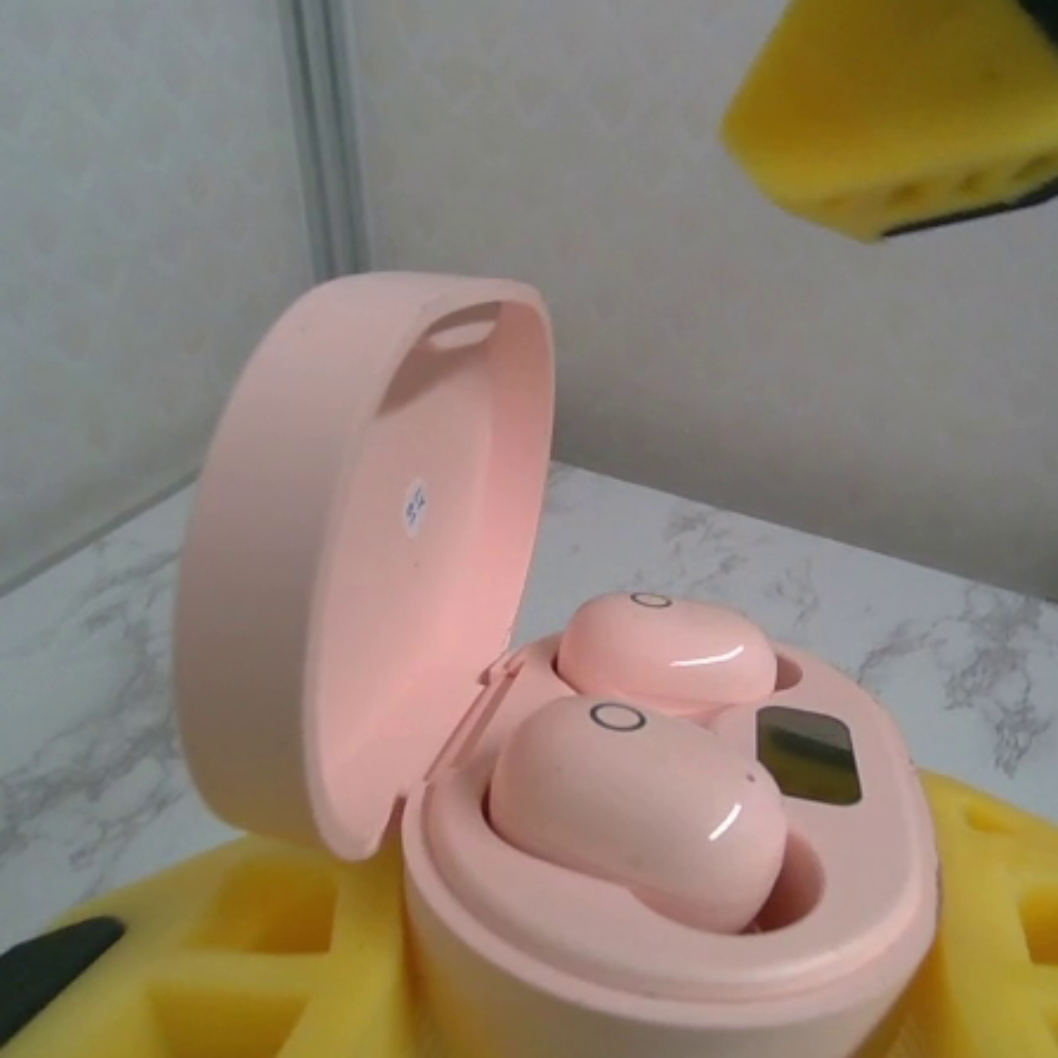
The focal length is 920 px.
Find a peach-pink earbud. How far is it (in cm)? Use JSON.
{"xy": [631, 797], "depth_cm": 5.8}
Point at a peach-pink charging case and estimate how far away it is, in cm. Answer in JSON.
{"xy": [353, 688], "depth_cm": 6.8}
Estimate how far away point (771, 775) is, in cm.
7.1
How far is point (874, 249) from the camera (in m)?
0.647
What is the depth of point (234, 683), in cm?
4.9
